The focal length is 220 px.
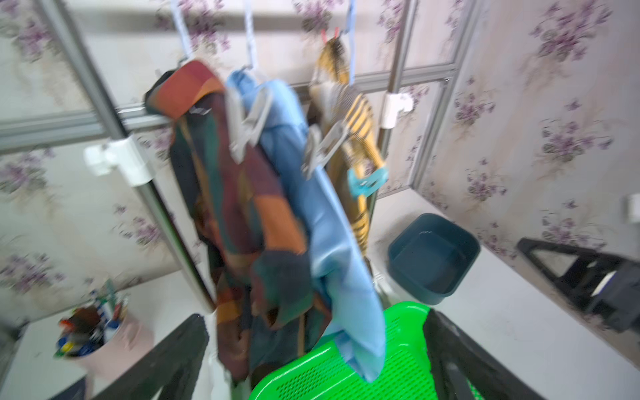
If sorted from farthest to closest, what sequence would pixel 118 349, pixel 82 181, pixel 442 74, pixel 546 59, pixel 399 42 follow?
pixel 442 74 → pixel 546 59 → pixel 82 181 → pixel 118 349 → pixel 399 42

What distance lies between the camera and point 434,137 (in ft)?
2.571

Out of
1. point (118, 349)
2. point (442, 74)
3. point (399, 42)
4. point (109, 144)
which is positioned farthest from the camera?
point (442, 74)

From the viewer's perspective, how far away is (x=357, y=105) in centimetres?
22.5

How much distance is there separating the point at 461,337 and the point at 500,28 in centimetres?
77.5

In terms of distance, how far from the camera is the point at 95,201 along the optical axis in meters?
0.446

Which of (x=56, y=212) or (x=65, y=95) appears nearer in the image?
(x=65, y=95)

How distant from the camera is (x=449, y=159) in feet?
2.535

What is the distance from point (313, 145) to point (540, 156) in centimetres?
68.0

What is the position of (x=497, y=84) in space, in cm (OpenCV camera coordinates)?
(48.2, -28.1, 59.7)

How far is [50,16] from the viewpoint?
16.7 cm

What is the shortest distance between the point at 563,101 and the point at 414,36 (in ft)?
1.181

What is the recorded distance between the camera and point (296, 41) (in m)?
0.468

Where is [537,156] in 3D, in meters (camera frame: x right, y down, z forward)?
(0.554, -0.095, 0.561)

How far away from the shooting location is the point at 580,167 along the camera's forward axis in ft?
1.642

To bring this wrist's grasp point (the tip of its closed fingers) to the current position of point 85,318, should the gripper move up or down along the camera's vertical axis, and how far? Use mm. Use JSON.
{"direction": "down", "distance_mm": 138}

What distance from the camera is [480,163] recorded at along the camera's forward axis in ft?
2.253

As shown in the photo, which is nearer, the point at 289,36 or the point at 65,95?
the point at 65,95

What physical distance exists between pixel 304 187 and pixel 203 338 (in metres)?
0.110

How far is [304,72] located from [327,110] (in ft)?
1.052

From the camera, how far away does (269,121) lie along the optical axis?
18.8 centimetres

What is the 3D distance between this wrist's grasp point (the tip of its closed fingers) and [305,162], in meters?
0.112

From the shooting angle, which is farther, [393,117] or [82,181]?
[82,181]

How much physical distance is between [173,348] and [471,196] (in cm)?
86.5

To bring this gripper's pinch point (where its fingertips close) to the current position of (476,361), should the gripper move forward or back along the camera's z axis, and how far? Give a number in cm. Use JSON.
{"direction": "back", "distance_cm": 2.9}

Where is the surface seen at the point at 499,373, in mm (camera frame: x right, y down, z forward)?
(51, 46, 62)

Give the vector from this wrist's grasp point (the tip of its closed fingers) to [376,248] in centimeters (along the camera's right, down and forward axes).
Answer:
(17.5, 9.0, 55.7)
